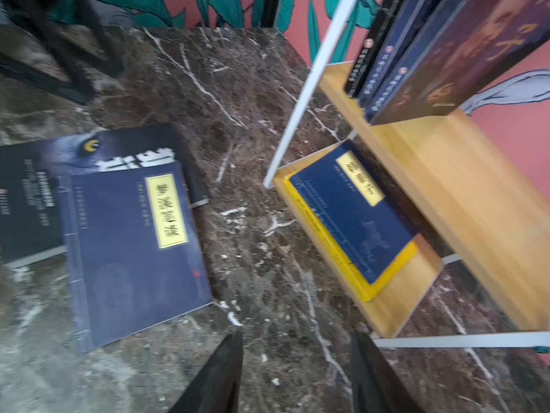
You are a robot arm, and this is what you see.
Prompt: Rotating the picture 90 degrees counterclockwise, which would sit farther right, the black wolf-eyed book at pixel [24, 200] or the yellow book at pixel [342, 264]?
Options: the black wolf-eyed book | the yellow book
Response: the yellow book

Prompt: Would the black wolf-eyed book at pixel [24, 200] have to move rightward in the image to sit directly above or below the yellow book at pixel [342, 264]?
Options: yes | no
Response: yes

Prompt: Scanning the image like a line of English text, which would you come to first, the yellow book at pixel [342, 264] or the black wolf-eyed book at pixel [24, 200]?
Options: the black wolf-eyed book | the yellow book
Response: the black wolf-eyed book

